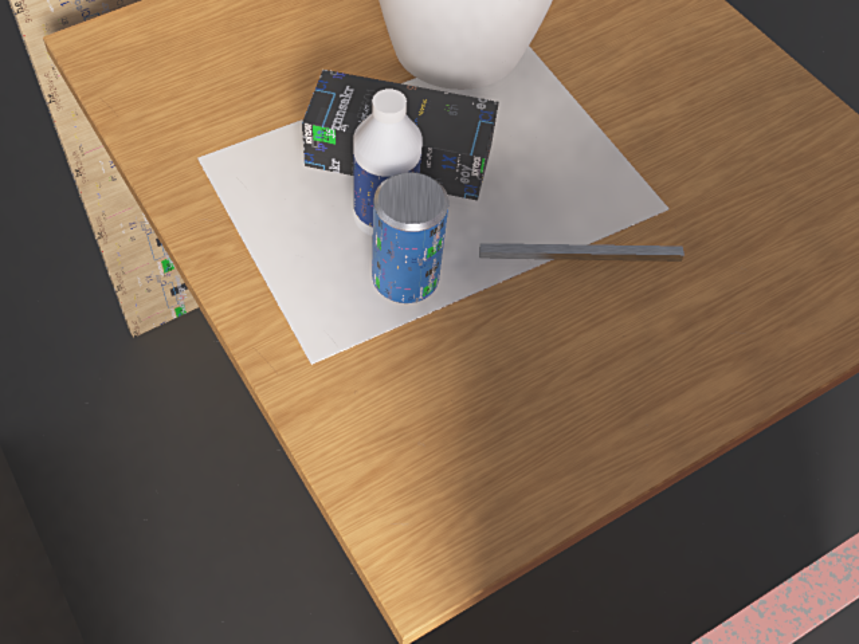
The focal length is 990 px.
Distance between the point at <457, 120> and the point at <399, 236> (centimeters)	19.3 cm
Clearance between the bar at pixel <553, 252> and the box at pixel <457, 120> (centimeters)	6.2 cm
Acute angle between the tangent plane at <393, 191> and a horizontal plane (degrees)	0 deg
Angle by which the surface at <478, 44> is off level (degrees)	79 deg
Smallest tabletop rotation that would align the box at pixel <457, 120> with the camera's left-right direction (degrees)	12 deg
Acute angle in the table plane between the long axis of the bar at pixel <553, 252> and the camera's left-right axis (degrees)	1 deg
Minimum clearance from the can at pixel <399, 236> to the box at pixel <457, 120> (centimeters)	8.0 cm
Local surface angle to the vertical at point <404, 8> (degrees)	8 deg
